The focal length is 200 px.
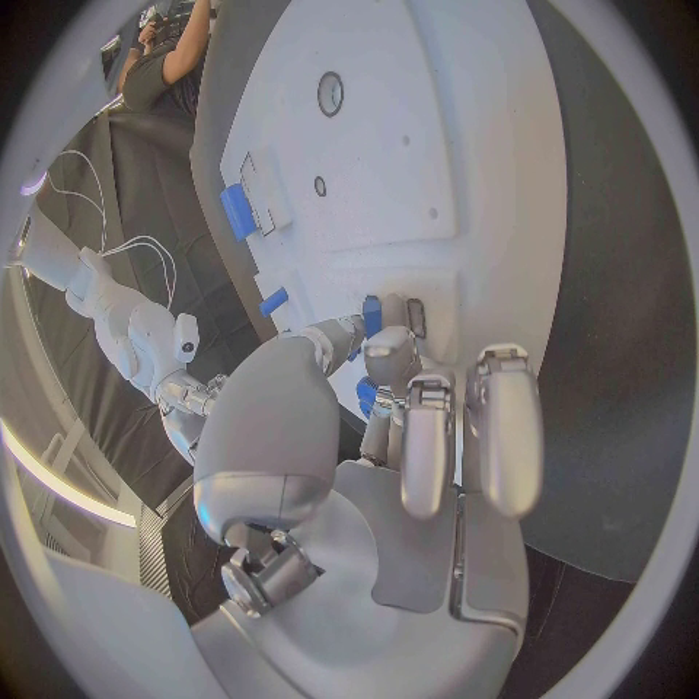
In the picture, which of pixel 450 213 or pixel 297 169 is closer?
pixel 450 213

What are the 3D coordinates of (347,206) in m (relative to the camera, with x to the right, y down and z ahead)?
(-0.003, -0.074, 0.112)

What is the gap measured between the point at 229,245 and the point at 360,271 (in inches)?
17.22

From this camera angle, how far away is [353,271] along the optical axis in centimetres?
14.5

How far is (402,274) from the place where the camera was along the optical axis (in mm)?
112

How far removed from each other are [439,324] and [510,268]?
48 mm

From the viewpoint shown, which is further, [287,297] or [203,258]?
[203,258]

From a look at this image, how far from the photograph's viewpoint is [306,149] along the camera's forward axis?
0.11 m

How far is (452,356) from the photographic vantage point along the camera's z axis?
0.372 ft

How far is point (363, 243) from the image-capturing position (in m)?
0.12

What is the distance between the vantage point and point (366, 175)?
0.09 metres

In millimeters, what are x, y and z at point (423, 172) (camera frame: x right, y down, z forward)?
(32, -65, 71)

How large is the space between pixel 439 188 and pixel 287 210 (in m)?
0.14

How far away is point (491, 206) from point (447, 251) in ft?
0.10

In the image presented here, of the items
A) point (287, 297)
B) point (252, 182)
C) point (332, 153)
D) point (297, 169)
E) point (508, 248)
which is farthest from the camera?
point (287, 297)

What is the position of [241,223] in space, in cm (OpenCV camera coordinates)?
(-14.1, -13.0, 20.6)

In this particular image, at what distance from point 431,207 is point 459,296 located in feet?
0.13

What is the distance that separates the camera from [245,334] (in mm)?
1095

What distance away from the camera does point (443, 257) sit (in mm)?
93

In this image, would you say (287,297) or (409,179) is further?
(287,297)

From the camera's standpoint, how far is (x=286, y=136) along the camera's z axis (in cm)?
11.4

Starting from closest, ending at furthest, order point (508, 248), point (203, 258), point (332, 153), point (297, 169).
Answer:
point (508, 248), point (332, 153), point (297, 169), point (203, 258)

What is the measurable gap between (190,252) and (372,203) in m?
1.05
